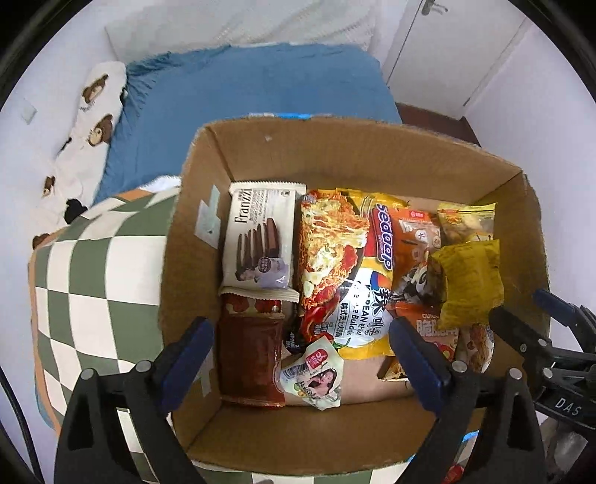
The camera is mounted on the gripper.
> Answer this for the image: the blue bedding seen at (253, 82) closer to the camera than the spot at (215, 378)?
No.
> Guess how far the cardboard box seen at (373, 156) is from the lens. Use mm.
178
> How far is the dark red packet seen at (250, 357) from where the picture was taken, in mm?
179
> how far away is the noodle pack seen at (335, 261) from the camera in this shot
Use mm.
190
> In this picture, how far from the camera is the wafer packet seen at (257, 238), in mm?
198
